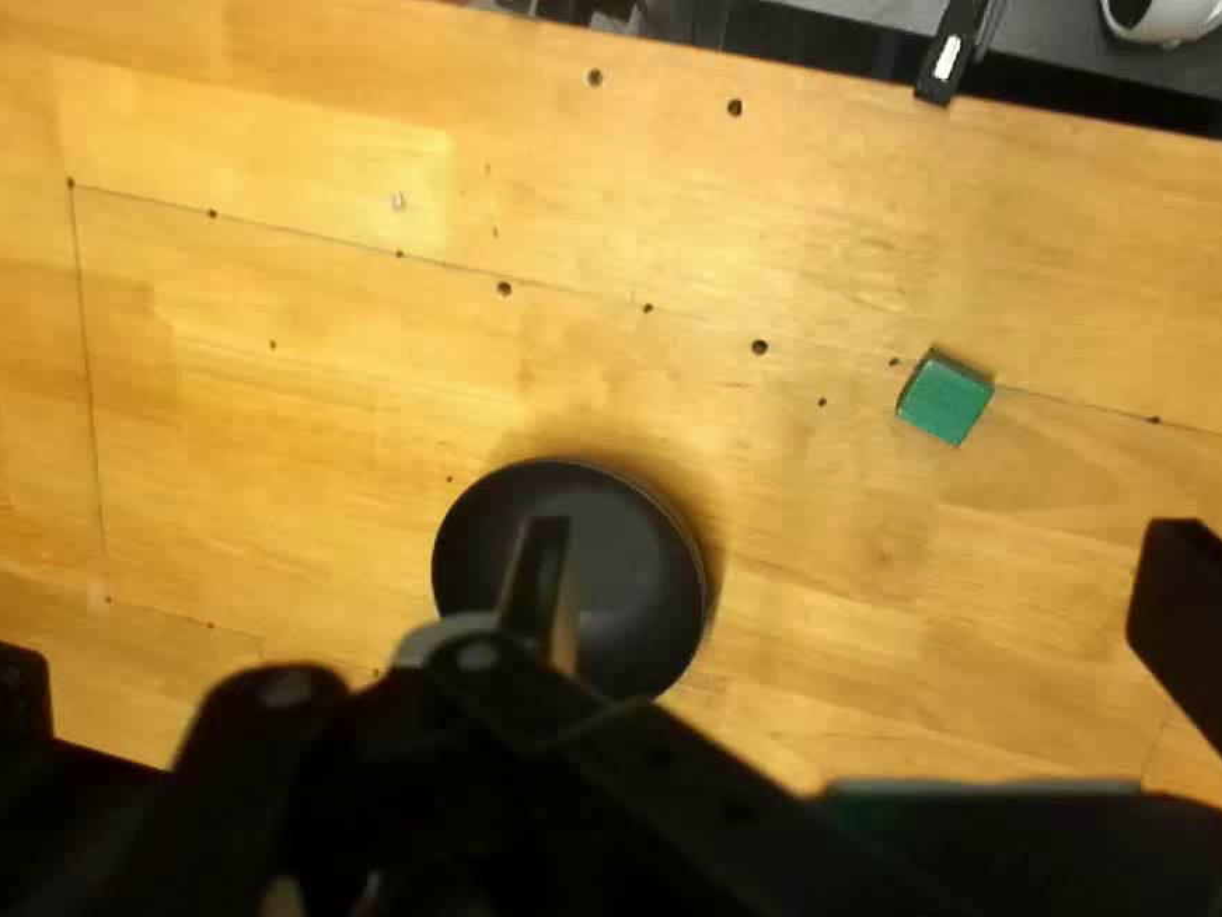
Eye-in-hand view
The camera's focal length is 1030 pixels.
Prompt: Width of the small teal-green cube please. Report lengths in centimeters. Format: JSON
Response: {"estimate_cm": 4.2}

